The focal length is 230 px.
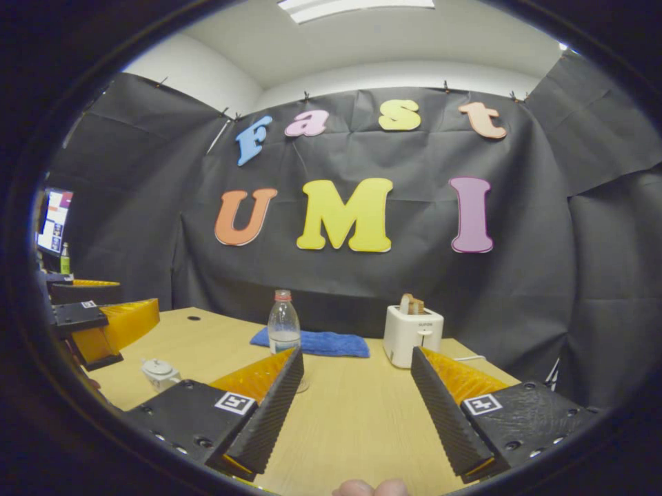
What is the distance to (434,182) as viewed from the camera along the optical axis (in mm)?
714

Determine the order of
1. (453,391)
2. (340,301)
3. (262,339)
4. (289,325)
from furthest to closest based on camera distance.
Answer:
(340,301) > (262,339) > (289,325) > (453,391)

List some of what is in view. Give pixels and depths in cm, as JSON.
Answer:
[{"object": "bottle", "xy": [283, 325], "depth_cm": 37.0}]

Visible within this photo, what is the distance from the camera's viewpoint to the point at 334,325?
738 mm

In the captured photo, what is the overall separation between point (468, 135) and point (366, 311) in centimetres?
93.3

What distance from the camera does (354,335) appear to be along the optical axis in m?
0.701

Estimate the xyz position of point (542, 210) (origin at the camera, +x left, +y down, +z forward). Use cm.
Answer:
(-73.3, -16.3, 49.8)

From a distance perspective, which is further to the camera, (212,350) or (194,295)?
(194,295)

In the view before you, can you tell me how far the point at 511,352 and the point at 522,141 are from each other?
96.7cm

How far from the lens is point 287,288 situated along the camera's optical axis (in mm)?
798

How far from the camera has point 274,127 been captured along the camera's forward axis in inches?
44.30

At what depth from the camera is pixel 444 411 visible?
0.200ft

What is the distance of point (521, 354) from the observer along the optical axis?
1.425 ft

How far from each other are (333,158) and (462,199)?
56.4 cm

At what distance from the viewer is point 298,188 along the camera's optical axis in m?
0.914

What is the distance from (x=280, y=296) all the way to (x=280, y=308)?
26 millimetres

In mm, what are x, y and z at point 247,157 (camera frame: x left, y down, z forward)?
(504, -594, 1128)

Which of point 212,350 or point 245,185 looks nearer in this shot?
point 212,350
